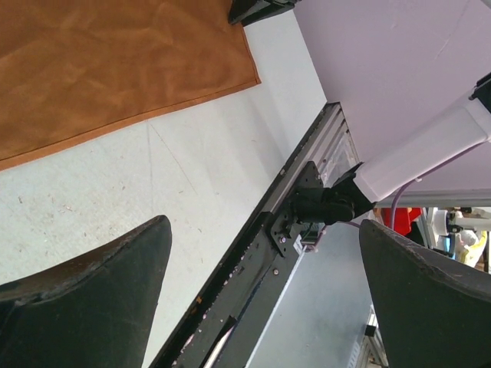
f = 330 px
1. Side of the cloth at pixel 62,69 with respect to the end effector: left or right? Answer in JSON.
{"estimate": "left"}
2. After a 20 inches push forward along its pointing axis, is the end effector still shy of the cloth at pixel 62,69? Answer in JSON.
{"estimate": false}
